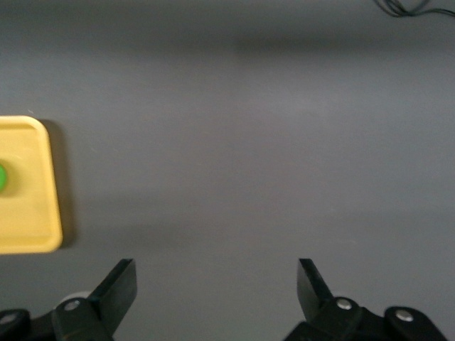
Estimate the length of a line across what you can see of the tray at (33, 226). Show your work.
True size ≈ 26.5 cm
Edge pixels: (31, 117), (31, 253)
Size in pixels = 253 - 117 = 136 px
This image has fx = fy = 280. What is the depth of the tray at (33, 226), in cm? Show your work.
Distance = focal length · true size / size in pixels = 280 · 26.5 / 136 = 54.6 cm
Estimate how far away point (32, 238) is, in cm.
55.4
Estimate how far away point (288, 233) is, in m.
0.577
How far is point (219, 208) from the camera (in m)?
0.562
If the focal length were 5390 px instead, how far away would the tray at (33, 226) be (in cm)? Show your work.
Distance = focal length · true size / size in pixels = 5390 · 26.5 / 136 = 1050.3 cm
